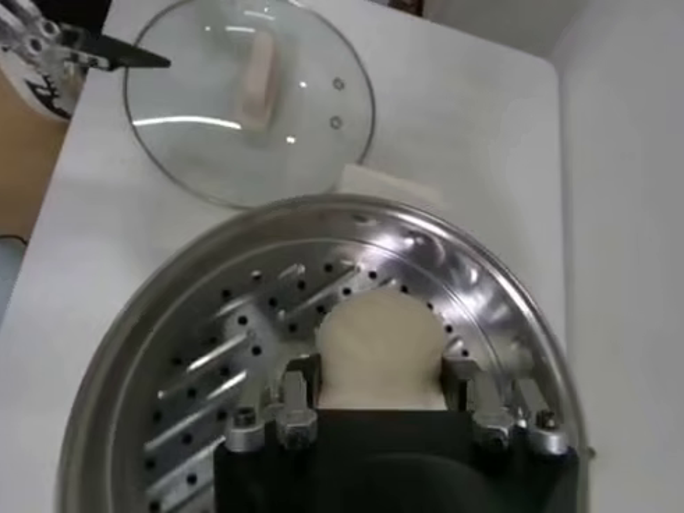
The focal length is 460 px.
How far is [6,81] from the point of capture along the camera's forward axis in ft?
4.077

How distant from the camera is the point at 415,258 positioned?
332 mm

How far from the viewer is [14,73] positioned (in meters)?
1.233

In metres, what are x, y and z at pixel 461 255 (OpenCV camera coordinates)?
(0.080, 0.000, 0.301)

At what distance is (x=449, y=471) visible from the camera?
0.422 ft

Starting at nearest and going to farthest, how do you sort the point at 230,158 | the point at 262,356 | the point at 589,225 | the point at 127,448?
1. the point at 127,448
2. the point at 262,356
3. the point at 230,158
4. the point at 589,225

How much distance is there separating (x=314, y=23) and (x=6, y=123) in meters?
1.056

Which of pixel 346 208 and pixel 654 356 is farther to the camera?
pixel 654 356

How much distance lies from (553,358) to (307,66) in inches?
17.46

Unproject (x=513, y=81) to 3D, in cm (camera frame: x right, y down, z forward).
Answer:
(24.2, -24.6, 63.3)

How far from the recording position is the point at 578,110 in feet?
2.029

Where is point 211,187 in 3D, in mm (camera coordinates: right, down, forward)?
(-139, -73, 492)

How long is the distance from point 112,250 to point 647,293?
0.544m

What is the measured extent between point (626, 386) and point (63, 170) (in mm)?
619

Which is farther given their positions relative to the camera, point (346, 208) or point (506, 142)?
point (506, 142)

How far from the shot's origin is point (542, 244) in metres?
0.570

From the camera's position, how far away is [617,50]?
22.33 inches

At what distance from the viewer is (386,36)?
0.603m

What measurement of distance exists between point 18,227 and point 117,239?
0.884 m

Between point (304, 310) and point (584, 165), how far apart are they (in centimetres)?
46.1

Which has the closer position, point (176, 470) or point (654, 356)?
point (176, 470)

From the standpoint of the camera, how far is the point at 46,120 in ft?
4.098

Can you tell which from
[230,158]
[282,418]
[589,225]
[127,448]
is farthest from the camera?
[589,225]
